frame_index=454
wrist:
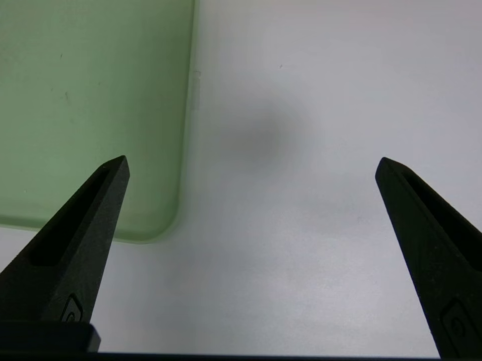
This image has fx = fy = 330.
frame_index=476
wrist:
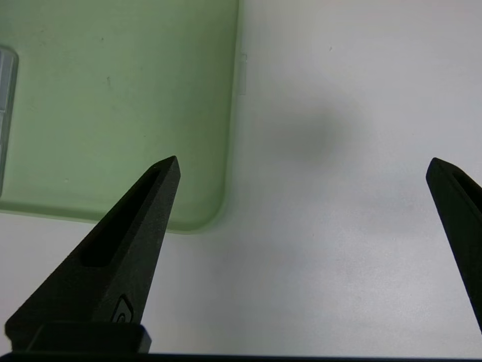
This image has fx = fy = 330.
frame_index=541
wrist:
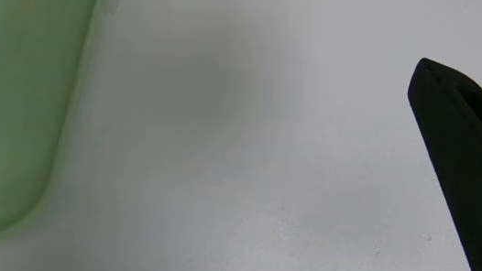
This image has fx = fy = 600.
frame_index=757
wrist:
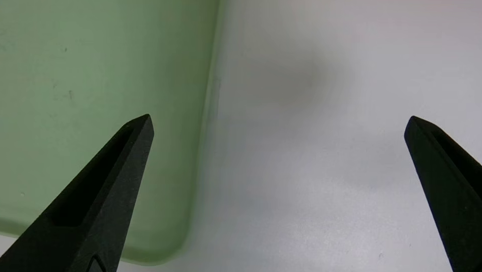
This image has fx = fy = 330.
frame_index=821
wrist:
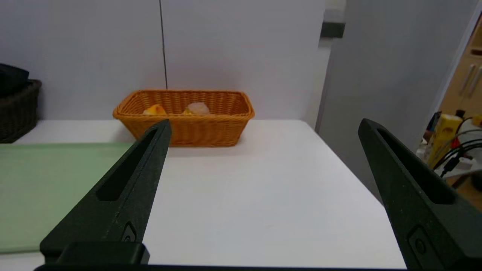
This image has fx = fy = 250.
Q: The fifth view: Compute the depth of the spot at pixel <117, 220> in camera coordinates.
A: Roughly 0.066 m.
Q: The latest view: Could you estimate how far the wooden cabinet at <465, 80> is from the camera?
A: Close to 1.589 m.
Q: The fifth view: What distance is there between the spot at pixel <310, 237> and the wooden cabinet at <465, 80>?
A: It comes to 1.922 m.
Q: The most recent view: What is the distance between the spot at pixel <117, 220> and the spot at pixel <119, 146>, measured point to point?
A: Around 0.511 m, point to point.
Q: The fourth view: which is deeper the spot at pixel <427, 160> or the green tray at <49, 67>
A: Probably the green tray at <49, 67>.
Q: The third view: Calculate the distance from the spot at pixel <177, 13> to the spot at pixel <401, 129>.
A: It comes to 0.107 m.
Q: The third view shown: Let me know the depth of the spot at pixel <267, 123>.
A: The spot at pixel <267, 123> sits about 0.261 m away.
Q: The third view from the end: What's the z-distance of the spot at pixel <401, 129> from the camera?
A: Somewhere near 0.268 m.
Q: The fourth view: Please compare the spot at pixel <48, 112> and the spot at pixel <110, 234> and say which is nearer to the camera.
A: Closer: the spot at pixel <110, 234>
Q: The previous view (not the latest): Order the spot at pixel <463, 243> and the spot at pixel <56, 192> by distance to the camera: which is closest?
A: The spot at pixel <463, 243>.
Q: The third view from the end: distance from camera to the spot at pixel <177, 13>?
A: Maybe 0.260 m.
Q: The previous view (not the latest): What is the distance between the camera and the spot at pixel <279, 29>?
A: Close to 0.231 m.
